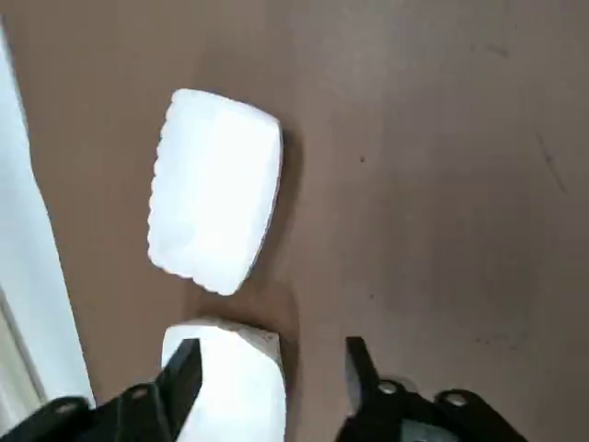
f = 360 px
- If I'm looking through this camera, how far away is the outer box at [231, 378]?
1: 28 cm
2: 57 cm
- 1
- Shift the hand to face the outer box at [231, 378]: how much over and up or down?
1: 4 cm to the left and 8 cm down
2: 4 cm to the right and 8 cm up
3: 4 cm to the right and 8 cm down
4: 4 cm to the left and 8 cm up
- 1
